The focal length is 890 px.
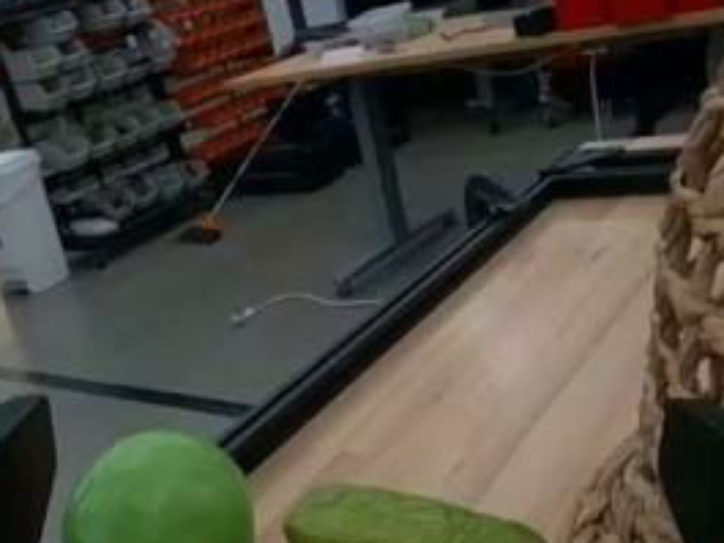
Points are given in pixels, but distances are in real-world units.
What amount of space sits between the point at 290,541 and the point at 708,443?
29.8cm

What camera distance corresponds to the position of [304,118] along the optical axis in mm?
4786

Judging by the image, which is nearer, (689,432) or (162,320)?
(689,432)

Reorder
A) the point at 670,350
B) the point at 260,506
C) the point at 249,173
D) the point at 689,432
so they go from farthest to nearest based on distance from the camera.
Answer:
the point at 249,173 > the point at 260,506 > the point at 670,350 > the point at 689,432

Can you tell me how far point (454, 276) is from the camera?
69.0cm

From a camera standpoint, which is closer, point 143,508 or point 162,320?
point 143,508

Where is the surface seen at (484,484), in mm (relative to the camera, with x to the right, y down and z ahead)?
(58, 102, 427)

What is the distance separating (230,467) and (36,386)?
9.132 feet

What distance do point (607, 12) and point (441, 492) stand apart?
2068 millimetres

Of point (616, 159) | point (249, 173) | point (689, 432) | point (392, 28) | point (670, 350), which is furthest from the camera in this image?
point (249, 173)

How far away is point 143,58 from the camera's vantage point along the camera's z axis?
4367mm

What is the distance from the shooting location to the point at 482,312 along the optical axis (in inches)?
24.42

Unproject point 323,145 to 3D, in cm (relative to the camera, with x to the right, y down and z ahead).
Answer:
(-20.6, -64.6, 459.0)

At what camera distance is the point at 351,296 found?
121.06 inches

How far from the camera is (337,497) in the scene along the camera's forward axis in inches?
14.89

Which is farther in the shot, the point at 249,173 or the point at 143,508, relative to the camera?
the point at 249,173

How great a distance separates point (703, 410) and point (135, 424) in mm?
2541

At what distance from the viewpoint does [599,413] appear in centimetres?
46.5

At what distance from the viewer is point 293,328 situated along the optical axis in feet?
9.58

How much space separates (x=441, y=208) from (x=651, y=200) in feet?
9.35

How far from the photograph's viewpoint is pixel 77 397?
2790mm

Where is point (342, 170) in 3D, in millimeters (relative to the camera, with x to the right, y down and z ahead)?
(-110, -529, 4684)

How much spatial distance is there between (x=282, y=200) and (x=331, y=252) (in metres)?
1.01
